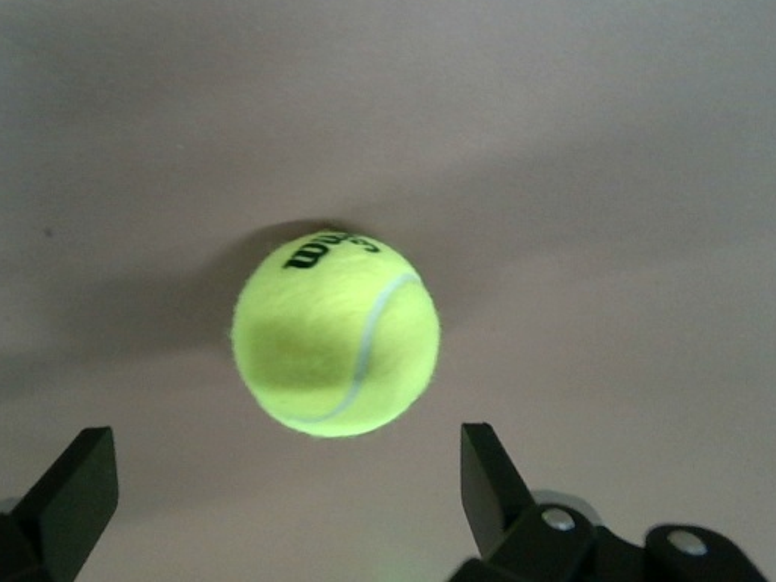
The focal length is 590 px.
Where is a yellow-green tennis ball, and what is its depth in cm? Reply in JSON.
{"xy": [335, 333], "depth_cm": 17.3}
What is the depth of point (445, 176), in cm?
21.2
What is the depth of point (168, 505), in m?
0.281
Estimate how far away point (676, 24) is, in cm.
19.2
